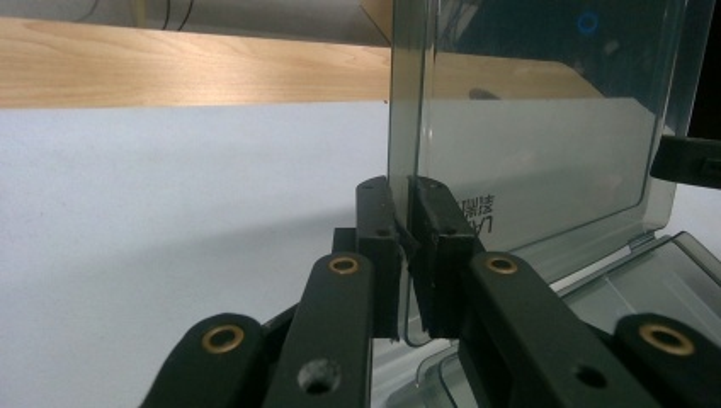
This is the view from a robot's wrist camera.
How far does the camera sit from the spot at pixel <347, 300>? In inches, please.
around 2.5 inches

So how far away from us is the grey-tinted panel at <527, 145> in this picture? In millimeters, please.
around 163 millimeters

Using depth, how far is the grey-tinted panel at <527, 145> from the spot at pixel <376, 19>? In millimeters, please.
around 2053 millimeters

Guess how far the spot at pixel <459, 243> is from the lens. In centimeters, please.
around 7.8 centimeters

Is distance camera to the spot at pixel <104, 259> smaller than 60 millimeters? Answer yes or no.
no

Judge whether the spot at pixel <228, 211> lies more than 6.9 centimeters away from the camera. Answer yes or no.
yes

